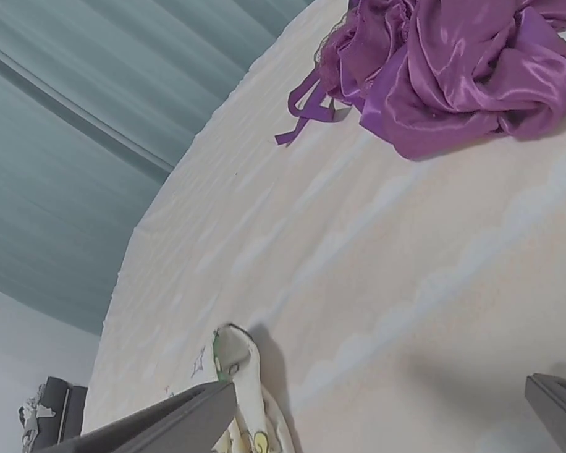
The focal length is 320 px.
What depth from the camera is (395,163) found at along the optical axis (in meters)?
0.205

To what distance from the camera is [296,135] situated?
37.5cm

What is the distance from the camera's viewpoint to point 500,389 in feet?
0.305

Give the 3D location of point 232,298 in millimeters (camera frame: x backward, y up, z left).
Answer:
(-307, -68, 49)

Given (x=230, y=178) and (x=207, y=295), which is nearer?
(x=207, y=295)

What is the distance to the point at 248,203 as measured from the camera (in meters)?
0.391

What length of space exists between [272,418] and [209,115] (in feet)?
4.964

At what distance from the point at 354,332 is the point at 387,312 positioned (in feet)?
0.078

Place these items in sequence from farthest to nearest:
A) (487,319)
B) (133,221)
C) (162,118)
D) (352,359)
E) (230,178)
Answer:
(133,221), (162,118), (230,178), (352,359), (487,319)

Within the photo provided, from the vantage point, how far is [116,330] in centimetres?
80.0

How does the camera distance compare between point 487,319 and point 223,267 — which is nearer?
point 487,319

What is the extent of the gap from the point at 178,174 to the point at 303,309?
102.3cm

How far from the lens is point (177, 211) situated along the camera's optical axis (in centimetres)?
77.6

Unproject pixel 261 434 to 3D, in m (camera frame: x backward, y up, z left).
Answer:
(-0.169, -0.119, 0.018)

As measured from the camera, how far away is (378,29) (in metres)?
0.202

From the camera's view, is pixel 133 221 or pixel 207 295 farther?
pixel 133 221

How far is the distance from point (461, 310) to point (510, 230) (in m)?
0.043

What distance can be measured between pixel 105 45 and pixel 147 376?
56.69 inches

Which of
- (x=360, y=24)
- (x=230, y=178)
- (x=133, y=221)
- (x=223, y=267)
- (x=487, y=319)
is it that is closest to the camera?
(x=487, y=319)

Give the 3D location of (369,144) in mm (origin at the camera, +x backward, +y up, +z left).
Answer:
(-241, 65, -66)

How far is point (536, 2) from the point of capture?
0.129 m

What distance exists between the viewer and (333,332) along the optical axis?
0.595 ft

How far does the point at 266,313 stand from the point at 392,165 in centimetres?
14.6
